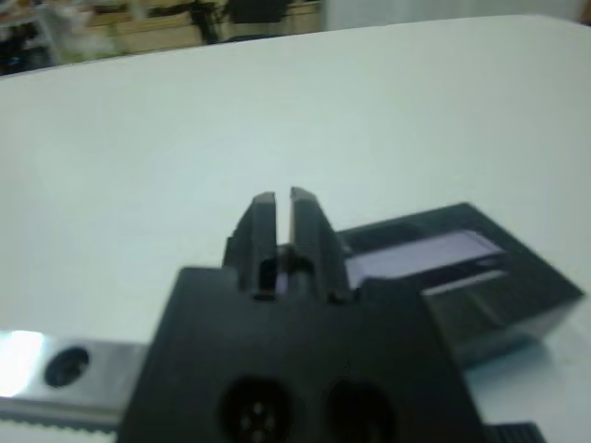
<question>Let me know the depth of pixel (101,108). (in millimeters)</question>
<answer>251 millimeters or so.</answer>
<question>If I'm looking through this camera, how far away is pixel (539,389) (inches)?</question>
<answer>Looks like 3.4 inches.</answer>
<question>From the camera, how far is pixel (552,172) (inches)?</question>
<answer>Approximately 6.6 inches.</answer>
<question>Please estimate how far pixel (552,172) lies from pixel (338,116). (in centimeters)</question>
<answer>That's roughly 14.4 centimeters.</answer>
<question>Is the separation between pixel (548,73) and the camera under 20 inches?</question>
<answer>Yes.</answer>
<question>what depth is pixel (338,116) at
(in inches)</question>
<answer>Approximately 9.0 inches.</answer>
